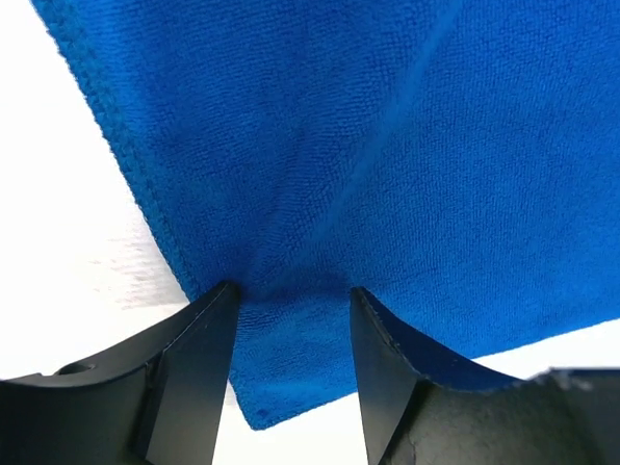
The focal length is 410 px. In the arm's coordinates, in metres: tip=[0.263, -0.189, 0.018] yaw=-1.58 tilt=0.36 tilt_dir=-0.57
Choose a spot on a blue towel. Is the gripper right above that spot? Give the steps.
Blue towel: at (429, 149)
Going straight down, the gripper lands at: (291, 290)
Gap right in the picture ≈ 0.045 m
Gap up in the picture ≈ 0.050 m
Picture right, in the arm's axes = (cos(yaw), sin(yaw)) = (cos(-1.58), sin(-1.58)) = (-0.009, -1.000)
Picture up, in the arm's axes = (-sin(yaw), cos(yaw)) = (1.000, -0.009)
Move = gap right · picture right + gap up · picture up = 0.045 · (-0.009, -1.000) + 0.050 · (1.000, -0.009) = (0.050, -0.045) m
Goal = tip + move = (0.263, -0.189) + (0.050, -0.045) = (0.313, -0.234) m
Length of the move = √(0.050² + (-0.045)²) = 0.067 m
Lined up (within 0.02 m)? 0.067 ≥ 0.02, so no
